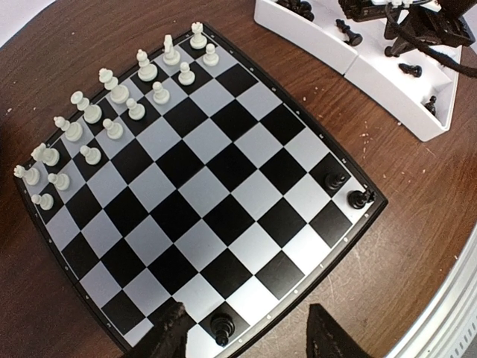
**How far off is the black pawn at x=222, y=326 from the hand's fingertips?**
10.9 cm

**Based on the wrist camera, what up or down move of the end effector aligns it with the white tray at x=401, y=93?**
up by 8.6 cm

**distance camera the board at x=207, y=210**
20.4 cm

**In gripper-forward terms, how far away is the white tray at x=401, y=93 from the tips?**
18.3 cm

**Is the board at x=207, y=210 located on the left relative to the gripper in this image? Answer yes or no.**
yes

**Sideways adjustment for the white tray at x=401, y=93?**
right by 16.5 cm

